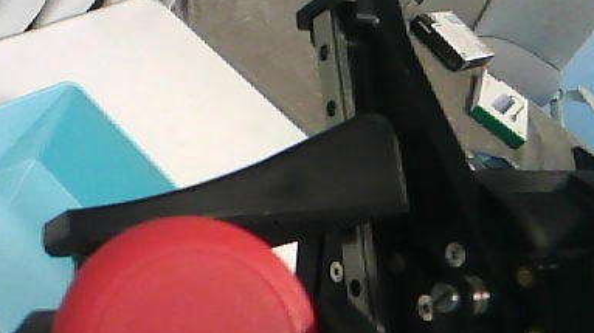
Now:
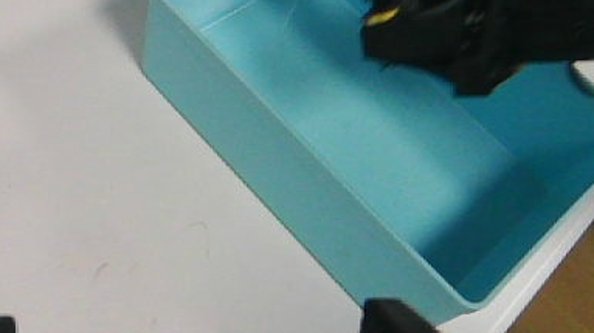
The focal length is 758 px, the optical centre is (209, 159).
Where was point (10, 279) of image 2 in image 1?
out of view
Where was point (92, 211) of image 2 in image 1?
out of view
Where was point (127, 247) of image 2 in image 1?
out of view
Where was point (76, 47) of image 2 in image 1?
out of view
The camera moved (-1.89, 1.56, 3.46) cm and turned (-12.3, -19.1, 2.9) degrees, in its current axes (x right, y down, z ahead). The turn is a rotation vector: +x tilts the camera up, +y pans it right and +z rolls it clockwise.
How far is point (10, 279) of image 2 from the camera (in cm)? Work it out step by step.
Same point in image 1: out of view, so can't triangulate
Depth by eye ~ 52.1 cm
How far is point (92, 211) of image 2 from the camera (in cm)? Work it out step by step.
Same point in image 1: out of view, so can't triangulate
Depth by eye ~ 56.0 cm
